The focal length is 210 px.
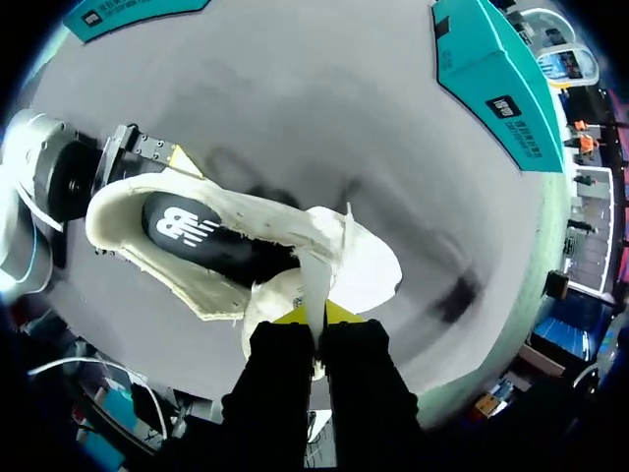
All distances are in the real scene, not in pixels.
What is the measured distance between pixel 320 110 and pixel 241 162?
10.5cm

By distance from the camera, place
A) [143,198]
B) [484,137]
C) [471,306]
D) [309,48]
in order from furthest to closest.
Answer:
[471,306], [484,137], [309,48], [143,198]

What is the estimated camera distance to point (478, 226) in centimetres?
29.3

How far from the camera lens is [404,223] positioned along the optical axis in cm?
25.3

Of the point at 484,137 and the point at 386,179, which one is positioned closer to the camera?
the point at 386,179

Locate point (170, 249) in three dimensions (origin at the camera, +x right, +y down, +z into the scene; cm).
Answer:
(-13.8, 2.1, 15.7)

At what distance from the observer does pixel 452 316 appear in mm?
310

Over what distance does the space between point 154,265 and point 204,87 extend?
0.198 meters

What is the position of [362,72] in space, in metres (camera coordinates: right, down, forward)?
(0.056, -0.200, 0.212)

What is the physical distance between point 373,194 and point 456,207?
0.154m

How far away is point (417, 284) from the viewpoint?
272mm

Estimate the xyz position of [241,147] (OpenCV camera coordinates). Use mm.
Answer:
(-81, -83, 197)

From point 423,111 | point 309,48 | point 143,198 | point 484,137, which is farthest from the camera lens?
point 484,137

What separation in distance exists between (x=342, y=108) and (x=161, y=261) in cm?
24.2

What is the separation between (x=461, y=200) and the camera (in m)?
0.274

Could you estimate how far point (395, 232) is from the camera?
251 millimetres

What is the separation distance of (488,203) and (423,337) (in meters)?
0.278

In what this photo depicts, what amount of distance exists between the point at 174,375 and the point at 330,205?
0.360 m

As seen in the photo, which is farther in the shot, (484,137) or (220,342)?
(484,137)

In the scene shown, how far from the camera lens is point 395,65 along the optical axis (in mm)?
220

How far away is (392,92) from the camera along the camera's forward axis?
0.225m

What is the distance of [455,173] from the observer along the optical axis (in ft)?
0.868

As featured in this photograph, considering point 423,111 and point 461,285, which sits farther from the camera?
point 461,285
